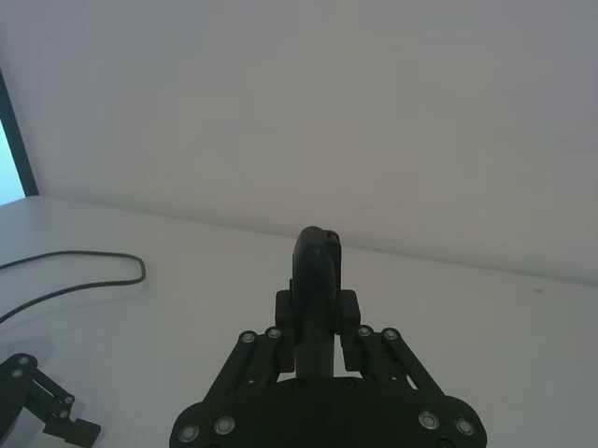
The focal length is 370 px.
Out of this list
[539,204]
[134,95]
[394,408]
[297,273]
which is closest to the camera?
[394,408]

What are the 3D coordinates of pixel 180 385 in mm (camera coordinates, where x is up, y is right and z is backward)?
(-144, -106, -324)

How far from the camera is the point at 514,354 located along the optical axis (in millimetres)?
375

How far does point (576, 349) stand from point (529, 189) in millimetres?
207

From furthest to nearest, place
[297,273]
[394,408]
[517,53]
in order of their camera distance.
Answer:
[517,53], [297,273], [394,408]

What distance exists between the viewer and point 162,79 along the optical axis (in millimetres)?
580

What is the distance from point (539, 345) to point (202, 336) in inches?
14.10

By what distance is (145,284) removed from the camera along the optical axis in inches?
18.42

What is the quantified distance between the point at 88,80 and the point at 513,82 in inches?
25.70

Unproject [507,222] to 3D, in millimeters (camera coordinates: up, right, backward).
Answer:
(2, 292, -514)

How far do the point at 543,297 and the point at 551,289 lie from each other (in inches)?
1.16

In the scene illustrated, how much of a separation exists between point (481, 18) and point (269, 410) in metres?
0.488

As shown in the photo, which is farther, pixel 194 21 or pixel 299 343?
pixel 194 21

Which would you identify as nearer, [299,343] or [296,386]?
[296,386]

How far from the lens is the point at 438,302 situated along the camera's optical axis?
44.7 cm

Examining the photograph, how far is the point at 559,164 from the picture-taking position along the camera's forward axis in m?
0.464

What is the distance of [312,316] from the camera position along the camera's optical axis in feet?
0.503

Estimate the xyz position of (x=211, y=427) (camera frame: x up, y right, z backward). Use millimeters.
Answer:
(-54, -24, -97)

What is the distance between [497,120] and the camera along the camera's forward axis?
0.465 m

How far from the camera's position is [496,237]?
0.528 metres

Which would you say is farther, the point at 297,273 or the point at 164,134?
the point at 164,134

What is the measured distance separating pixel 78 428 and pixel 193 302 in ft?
0.597

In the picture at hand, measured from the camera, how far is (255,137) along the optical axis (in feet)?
1.887
